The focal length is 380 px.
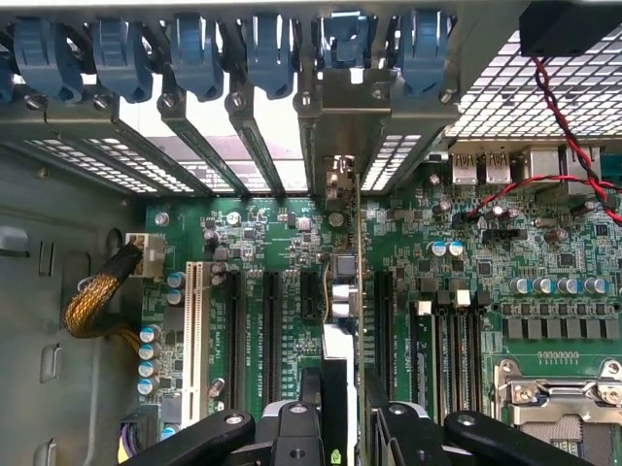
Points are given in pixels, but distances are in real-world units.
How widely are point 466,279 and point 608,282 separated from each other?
3.12 inches

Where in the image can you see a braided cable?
(98, 302)

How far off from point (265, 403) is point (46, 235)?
0.135 m

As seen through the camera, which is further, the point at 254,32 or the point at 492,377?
the point at 492,377

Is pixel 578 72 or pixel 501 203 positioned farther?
pixel 501 203

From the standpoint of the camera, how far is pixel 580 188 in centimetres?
18.9

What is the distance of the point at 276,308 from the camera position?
0.702ft

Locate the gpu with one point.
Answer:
(342, 292)

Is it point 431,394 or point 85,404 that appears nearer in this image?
point 85,404

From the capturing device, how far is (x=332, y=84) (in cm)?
11.0

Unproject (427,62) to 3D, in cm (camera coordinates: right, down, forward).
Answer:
(3.0, -4.5, 9.7)

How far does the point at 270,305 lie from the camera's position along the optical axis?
0.214 meters

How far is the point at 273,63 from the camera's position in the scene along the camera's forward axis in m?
0.099

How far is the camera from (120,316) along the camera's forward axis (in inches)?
7.98

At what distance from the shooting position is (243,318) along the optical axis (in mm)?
214

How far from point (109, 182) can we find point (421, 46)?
0.155 m

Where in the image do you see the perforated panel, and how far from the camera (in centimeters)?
(505,97), 14.3 centimeters

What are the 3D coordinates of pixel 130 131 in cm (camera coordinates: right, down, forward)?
(-5.8, -3.5, 12.4)

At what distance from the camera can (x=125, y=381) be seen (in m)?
0.209

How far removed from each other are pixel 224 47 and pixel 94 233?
127 millimetres

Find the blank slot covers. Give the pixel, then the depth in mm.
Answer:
[188,130], 123 mm
